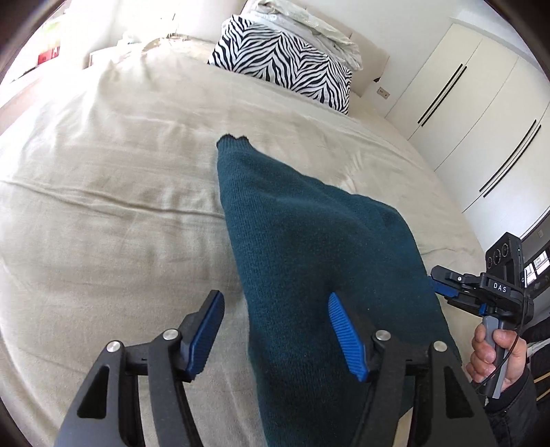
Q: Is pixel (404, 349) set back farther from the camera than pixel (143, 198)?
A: No
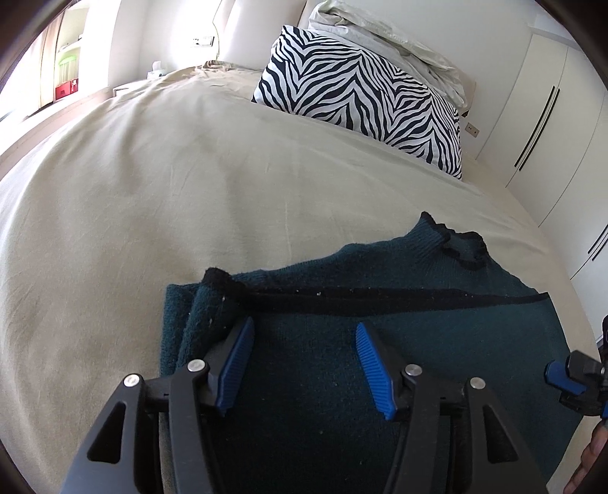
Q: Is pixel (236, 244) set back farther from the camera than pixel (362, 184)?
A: No
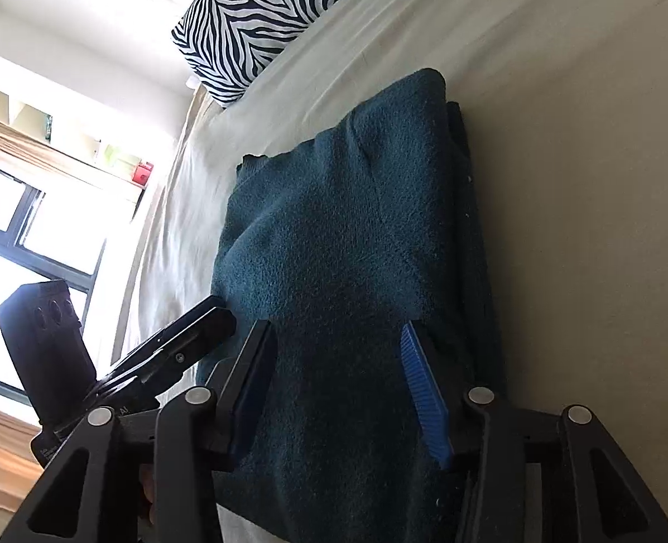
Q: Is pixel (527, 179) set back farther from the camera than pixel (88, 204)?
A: No
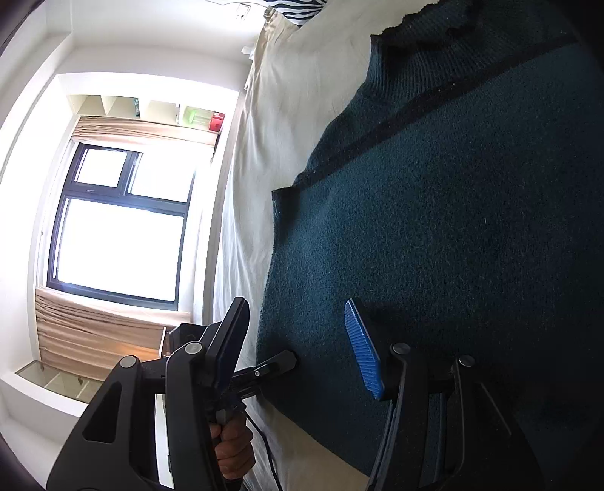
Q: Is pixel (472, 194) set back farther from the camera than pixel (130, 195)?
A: No
